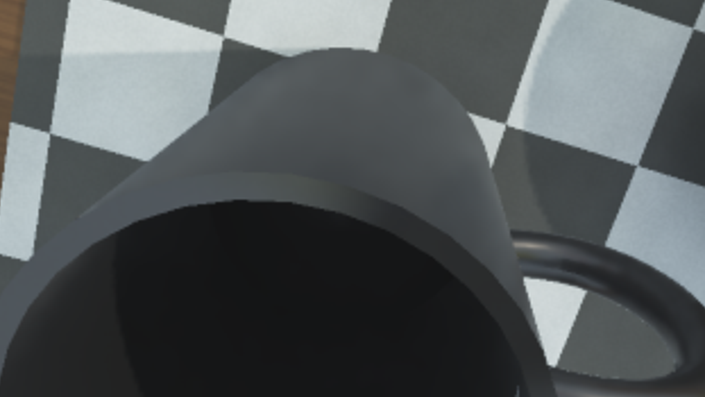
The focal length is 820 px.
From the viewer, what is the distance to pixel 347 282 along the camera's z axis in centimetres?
19.5

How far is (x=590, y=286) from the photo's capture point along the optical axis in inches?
6.33

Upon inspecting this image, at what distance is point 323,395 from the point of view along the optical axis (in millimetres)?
166

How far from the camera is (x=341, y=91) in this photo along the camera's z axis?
0.132 meters

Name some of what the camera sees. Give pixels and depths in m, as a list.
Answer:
- mug [309, 366]: 0.177 m

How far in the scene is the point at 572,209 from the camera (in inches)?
7.44
